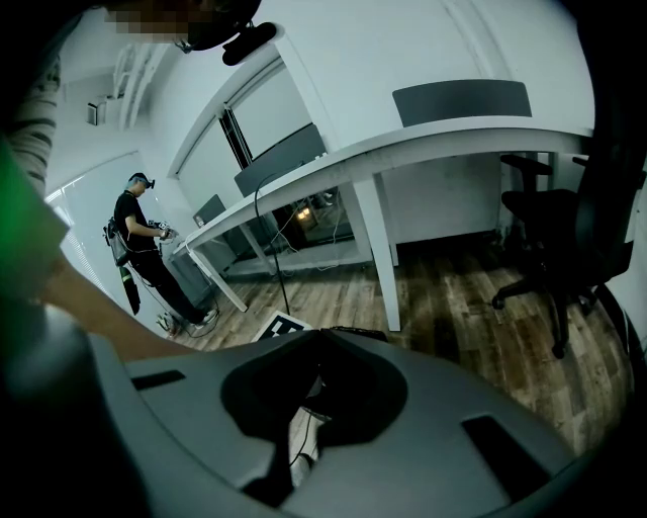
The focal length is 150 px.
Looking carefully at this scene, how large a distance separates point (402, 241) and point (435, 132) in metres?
0.92

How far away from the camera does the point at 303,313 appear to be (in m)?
0.97

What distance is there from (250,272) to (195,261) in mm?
968

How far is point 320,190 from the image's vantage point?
1.253 feet

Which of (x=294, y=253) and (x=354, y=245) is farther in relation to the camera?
(x=294, y=253)

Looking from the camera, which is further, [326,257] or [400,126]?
[326,257]

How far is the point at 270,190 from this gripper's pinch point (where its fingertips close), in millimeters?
395

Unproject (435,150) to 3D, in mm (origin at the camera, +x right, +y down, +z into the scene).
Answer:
(230, -218, 234)

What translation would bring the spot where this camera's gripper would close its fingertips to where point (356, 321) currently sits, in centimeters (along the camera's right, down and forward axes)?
(18.9, 29.4, 67.3)

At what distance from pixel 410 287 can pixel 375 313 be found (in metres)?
0.27

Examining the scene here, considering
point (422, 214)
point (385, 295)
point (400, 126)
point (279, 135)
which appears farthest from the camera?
point (279, 135)

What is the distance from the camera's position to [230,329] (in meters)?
1.08

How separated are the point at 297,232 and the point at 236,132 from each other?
1177 mm

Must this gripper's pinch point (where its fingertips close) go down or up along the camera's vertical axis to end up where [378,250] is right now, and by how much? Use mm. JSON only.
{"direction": "up", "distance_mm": 71}

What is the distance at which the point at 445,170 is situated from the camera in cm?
67.9

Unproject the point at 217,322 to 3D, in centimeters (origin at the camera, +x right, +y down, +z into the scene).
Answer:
(-99.8, 62.5, 123.4)

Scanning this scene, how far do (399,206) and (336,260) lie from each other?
0.64 m

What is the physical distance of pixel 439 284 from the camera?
29.36 inches

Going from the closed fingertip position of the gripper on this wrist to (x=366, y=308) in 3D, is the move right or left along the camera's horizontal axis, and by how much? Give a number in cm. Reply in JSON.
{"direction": "right", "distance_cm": 25.5}

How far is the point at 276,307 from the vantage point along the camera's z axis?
1126mm

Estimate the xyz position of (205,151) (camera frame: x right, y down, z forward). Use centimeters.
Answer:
(-123.7, -111.9, 119.8)

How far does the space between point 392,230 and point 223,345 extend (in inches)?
57.86

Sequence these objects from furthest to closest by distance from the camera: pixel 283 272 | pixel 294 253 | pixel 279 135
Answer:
pixel 294 253
pixel 283 272
pixel 279 135

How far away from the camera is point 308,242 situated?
71.70 inches

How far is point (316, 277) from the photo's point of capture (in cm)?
125.1

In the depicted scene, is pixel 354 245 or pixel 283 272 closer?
pixel 354 245

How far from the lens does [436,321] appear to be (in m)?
0.60
